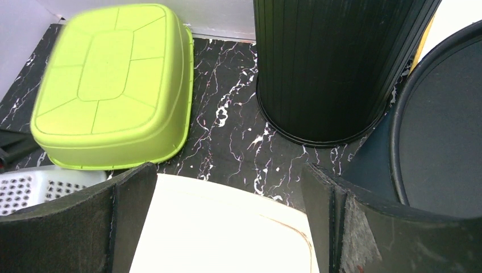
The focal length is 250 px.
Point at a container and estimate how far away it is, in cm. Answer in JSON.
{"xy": [109, 124], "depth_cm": 39.3}
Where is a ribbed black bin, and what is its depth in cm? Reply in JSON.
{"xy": [335, 45], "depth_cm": 22.7}
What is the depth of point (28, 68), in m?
0.622
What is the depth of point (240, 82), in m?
0.496
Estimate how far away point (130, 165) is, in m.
0.436
